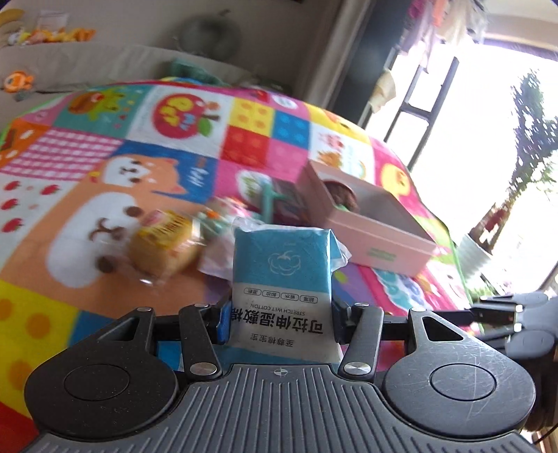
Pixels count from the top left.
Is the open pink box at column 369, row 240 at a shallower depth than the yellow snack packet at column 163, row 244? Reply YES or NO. NO
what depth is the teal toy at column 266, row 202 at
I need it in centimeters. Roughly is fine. 34cm
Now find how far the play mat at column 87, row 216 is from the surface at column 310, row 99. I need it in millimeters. 924mm
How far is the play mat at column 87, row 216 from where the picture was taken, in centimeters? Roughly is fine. 22cm
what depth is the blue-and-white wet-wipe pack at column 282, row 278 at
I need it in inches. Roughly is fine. 5in
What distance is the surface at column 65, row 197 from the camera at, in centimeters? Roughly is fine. 24cm
